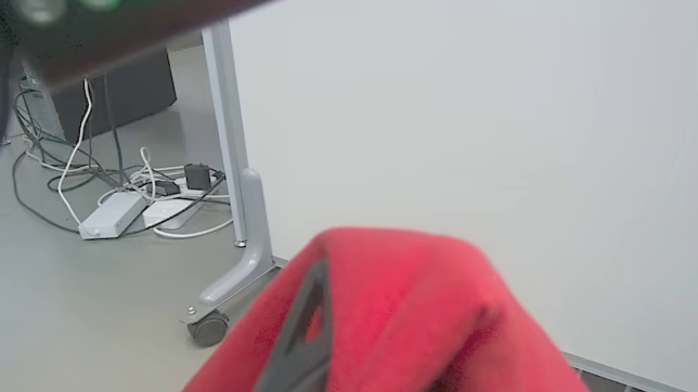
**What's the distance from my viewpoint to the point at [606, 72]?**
55.2 centimeters

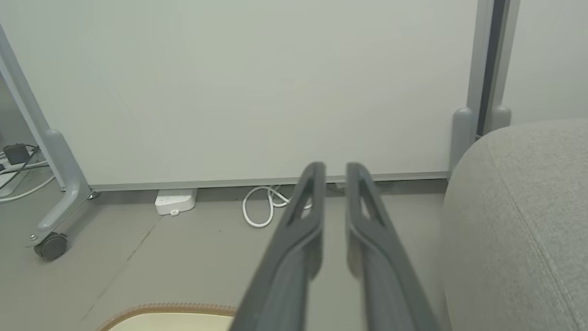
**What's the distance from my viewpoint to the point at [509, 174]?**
35.3 centimeters

